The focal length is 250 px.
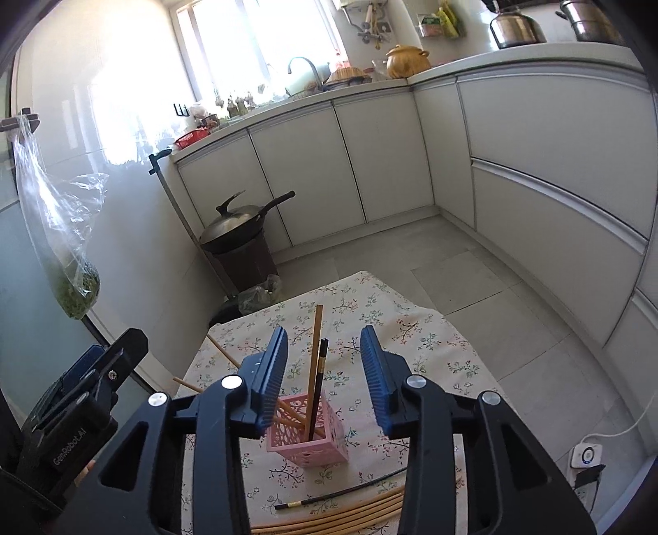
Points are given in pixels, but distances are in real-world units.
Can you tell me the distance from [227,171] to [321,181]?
45.8cm

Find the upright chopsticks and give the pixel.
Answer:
(316,350)

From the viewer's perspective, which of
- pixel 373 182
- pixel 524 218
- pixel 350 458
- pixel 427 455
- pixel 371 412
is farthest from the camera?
pixel 373 182

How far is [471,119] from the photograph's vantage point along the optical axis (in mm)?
662

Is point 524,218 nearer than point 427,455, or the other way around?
point 427,455

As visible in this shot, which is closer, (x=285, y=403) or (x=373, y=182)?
(x=285, y=403)

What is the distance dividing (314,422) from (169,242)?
35.63 inches

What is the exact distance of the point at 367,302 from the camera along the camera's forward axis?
535 millimetres

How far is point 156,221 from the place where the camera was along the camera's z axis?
81.5cm

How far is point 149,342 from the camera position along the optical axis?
0.62 meters

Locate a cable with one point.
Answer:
[615, 435]

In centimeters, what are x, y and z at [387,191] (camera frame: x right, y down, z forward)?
(31.7, -41.4, 122.4)

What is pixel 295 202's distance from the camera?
3.955ft

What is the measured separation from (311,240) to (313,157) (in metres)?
0.43

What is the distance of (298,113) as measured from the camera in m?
0.98

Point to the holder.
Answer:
(311, 438)

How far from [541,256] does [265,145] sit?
1.18m

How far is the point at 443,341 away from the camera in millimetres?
396

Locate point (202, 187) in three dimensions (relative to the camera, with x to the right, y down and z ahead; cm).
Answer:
(-60.2, -41.9, 109.5)

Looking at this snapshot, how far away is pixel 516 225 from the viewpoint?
0.66 metres
